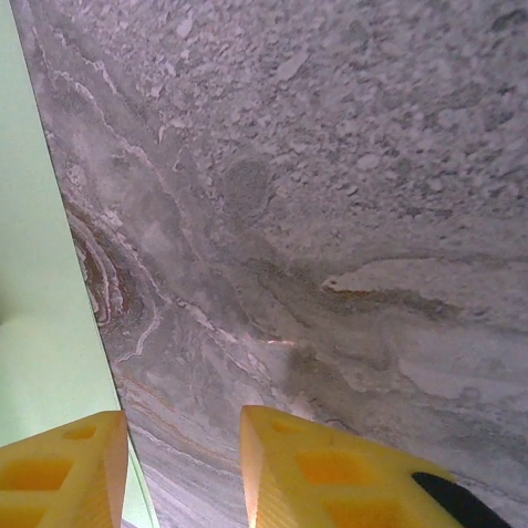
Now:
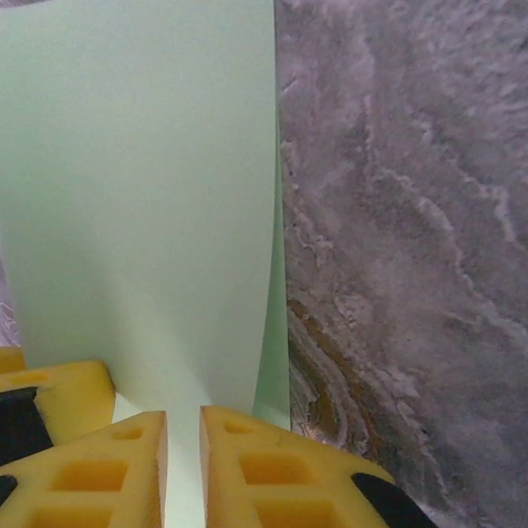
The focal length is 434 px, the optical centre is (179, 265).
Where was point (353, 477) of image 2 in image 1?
on the gripper
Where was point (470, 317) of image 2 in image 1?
[118, 152]
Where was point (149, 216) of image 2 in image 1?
out of view
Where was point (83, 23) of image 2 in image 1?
out of view
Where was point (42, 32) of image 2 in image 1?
out of view
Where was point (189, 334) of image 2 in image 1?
[15, 243]
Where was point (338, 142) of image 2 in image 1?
[30, 62]
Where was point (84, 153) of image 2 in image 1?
out of view
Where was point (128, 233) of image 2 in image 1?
out of view
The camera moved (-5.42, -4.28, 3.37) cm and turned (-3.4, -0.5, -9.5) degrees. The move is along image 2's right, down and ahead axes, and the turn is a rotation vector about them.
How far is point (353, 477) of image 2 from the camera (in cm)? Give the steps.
In image 1: it moves with the camera, so can't triangulate
Estimated depth ~ 6.2 cm
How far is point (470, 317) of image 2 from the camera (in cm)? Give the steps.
In image 1: (118, 152)
Lens distortion: small
With the camera's turn undone = (118, 152) rotated by (3.4, 0.5, 9.5) degrees = (143, 116)
Shift in x = 143 - 470 = -327 px
Pixels from centre = 143 - 179 = -36 px
Depth = (focal length * move right - pixels from centre * move ahead) / shift = (434 * (-5.42) - (-36) * 3.37) / (-327) = (-2352.28 - (-121.32)) / (-327) = -2230.96 / (-327) = 6.8 cm
